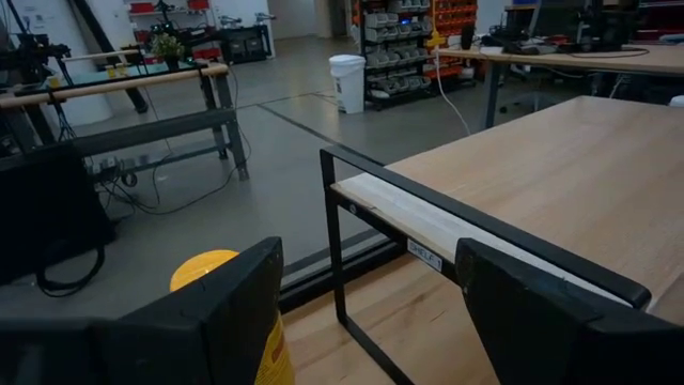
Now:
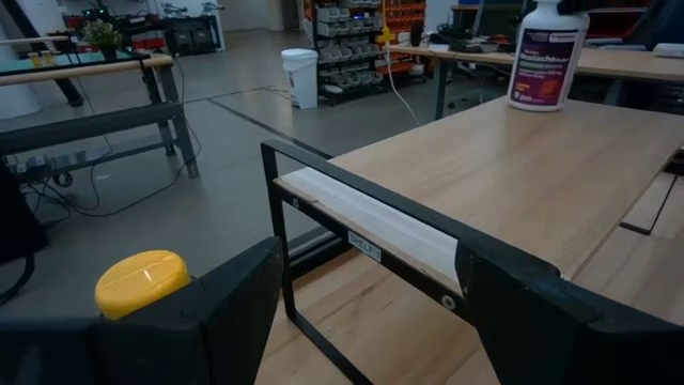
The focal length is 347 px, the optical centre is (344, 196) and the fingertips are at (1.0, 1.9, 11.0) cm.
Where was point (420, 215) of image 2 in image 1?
[484, 224]
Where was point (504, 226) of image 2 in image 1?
[576, 236]
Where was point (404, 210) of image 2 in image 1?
[467, 218]
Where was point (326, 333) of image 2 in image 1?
[377, 339]
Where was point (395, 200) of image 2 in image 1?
[457, 208]
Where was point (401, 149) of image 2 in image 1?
[458, 156]
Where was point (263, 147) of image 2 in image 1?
[322, 153]
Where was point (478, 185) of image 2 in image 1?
[543, 195]
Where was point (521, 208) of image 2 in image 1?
[593, 219]
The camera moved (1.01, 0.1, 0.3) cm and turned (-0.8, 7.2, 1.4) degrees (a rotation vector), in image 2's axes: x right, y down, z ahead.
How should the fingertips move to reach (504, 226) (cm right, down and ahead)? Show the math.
In image 1: (576, 236)
Lens distortion: small, but the point shifts too little to triangulate reliably
Estimated depth ≈ 20.4 cm
Right of the camera = (x - centre x) × depth / focal length = (504 - 344) × 20.4 / 347 = 9.4 cm
Down from the camera = (y - centre y) × depth / focal length = (226 - 196) × 20.4 / 347 = 1.8 cm
From the fingertips = (right, down, depth) - fingertips = (9.4, 1.8, 20.4) - (1.0, 1.9, 11.0) = (8.4, -0.1, 9.4) cm
Would closing now pinch that exact spot? no
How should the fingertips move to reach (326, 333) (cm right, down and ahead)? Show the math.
In image 1: (377, 339)
Lens distortion: small
Corrected for the turn = (377, 339) rotated by (0.8, -7.2, -1.4) degrees = (337, 332)
Shift in x = 337 - 326 = 11 px
Pixels from centre = 337 - 344 = -7 px
Depth = (focal length × move right - pixels from centre × move ahead) / shift = (347 × 1.01 - (-7) × 0.3) / 11 = (350.47 - (-2.1)) / 11 = 352.57 / 11 = 32.1 cm
Right of the camera = (x - centre x) × depth / focal length = (326 - 344) × 32.1 / 347 = -1.7 cm
Down from the camera = (y - centre y) × depth / focal length = (333 - 196) × 32.1 / 347 = 12.7 cm
From the fingertips = (right, down, depth) - fingertips = (-1.7, 12.7, 32.1) - (1.0, 1.9, 11.0) = (-2.7, 10.8, 21.1) cm
Would closing now pinch that exact spot? no
